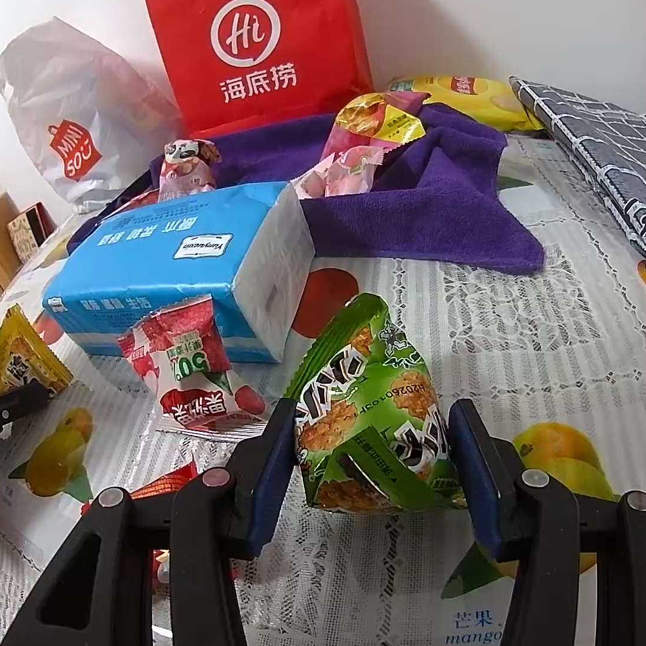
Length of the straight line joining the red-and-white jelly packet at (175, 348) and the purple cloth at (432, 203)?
147 millimetres
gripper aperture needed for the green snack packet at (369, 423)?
43 millimetres
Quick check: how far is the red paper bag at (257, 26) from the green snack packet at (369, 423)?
393 millimetres
